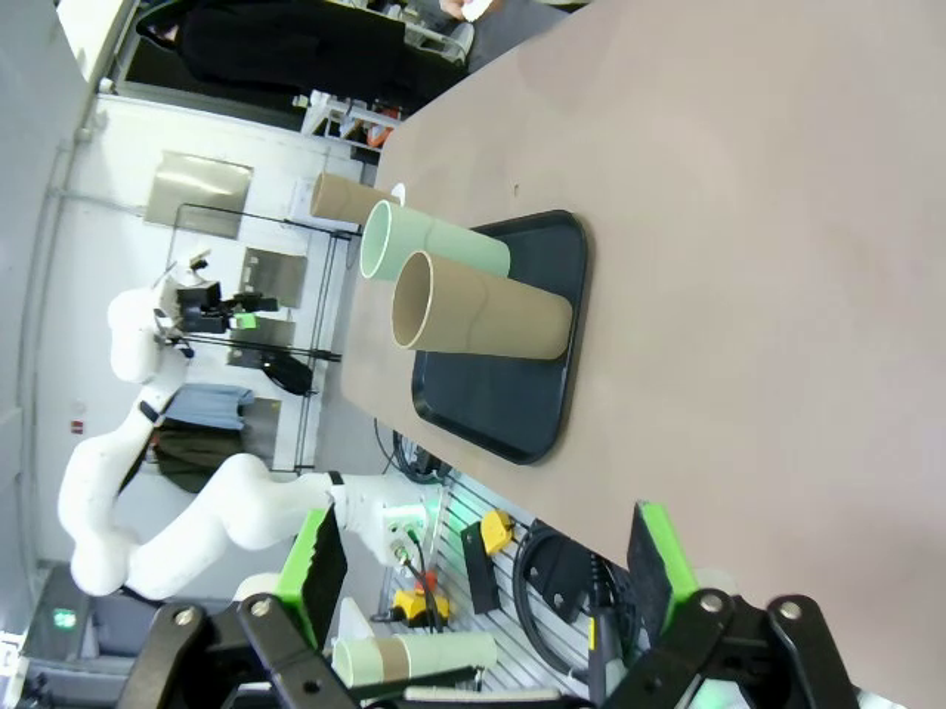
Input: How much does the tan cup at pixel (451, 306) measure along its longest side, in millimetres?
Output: 164 mm
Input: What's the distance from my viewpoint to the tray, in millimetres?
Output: 606 mm
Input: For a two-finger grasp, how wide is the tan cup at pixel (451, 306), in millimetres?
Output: 69 mm
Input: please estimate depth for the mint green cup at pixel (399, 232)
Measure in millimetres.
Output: 528 mm
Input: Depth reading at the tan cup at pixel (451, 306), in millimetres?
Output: 426 mm
